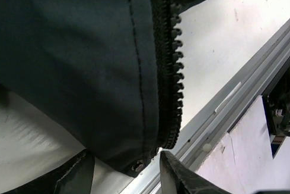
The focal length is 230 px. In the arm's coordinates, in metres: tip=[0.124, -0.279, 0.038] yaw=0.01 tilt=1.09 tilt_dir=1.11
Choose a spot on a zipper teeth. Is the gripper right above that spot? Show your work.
Zipper teeth: pixel (170, 62)
Going straight down, the gripper lands at: (126, 155)
Gap right in the image ≈ -0.038 m, after correcting for the viewing angle (in raw pixels, the point is right of the landing spot)
Gap up in the image ≈ 0.036 m
Image right, in the arm's axes = (cos(yaw), sin(yaw)) = (cos(0.01), sin(0.01)) = (1.000, 0.010)
Image up, in the arm's axes = (-sin(yaw), cos(yaw)) = (-0.010, 1.000)
Move = gap right × image right + gap up × image up = -0.038 × (1.000, 0.010) + 0.036 × (-0.010, 1.000) = (-0.038, 0.036) m
Goal = tip + move = (0.124, -0.279) + (-0.038, 0.036) = (0.086, -0.243) m
Distance to move = √((-0.038)² + 0.036²) = 0.052 m
Lined up (within 0.02 m)? 0.052 ≥ 0.02, so no
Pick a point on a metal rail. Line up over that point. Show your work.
Metal rail: pixel (227, 100)
Going straight down, the gripper lands at: (126, 155)
Gap right in the image ≈ 0.180 m
Gap up in the image ≈ 0.056 m
Image right, in the arm's axes = (cos(yaw), sin(yaw)) = (cos(0.01), sin(0.01)) = (1.000, 0.010)
Image up, in the arm's axes = (-sin(yaw), cos(yaw)) = (-0.010, 1.000)
Move = gap right × image right + gap up × image up = 0.180 × (1.000, 0.010) + 0.056 × (-0.010, 1.000) = (0.179, 0.058) m
Goal = tip + move = (0.124, -0.279) + (0.179, 0.058) = (0.303, -0.221) m
Distance to move = √(0.179² + 0.058²) = 0.188 m
Already lined up (within 0.02 m)? 0.188 ≥ 0.02, so no
